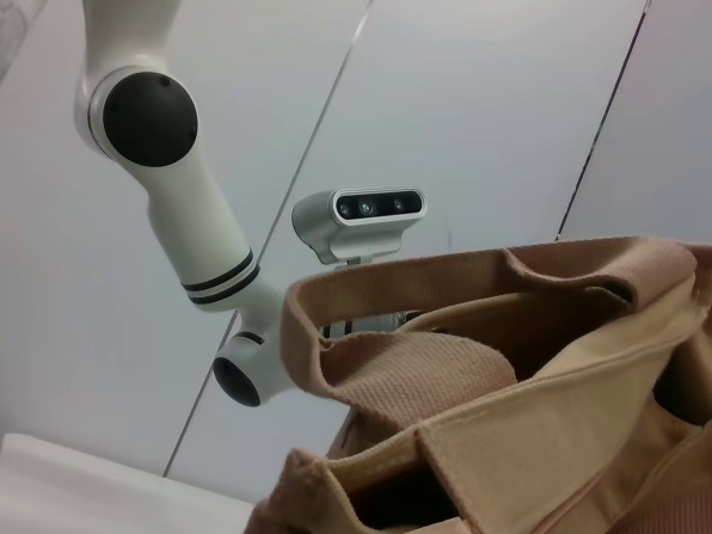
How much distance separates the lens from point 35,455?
0.78 m

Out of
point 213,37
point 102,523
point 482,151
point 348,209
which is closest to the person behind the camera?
point 348,209

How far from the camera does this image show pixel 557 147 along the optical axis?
3.505ft

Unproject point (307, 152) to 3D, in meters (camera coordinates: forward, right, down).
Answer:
(0.922, -0.062, -0.147)

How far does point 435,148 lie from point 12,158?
1.718ft

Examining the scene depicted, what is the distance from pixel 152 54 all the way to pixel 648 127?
2.498ft

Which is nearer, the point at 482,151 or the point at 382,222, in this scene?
the point at 382,222

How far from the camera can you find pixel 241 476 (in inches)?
36.35

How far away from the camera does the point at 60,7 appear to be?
79.5cm

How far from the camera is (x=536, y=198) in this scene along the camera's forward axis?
1.06 m

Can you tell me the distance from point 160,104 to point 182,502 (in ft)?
1.80

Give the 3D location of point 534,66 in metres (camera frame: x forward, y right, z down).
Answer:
(1.043, 0.256, -0.288)

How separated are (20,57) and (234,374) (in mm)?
468

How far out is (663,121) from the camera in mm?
999

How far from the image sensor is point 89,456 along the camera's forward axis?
0.84m

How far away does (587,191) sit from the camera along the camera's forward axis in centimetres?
106.9

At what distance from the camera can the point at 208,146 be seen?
874 mm

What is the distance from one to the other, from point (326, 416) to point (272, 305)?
452mm

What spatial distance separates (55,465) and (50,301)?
0.18 metres

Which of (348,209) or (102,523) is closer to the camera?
(348,209)

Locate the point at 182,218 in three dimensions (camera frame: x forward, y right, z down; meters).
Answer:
(0.498, -0.120, -0.034)

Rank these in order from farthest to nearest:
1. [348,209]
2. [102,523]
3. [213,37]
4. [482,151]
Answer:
[482,151] > [213,37] > [102,523] > [348,209]
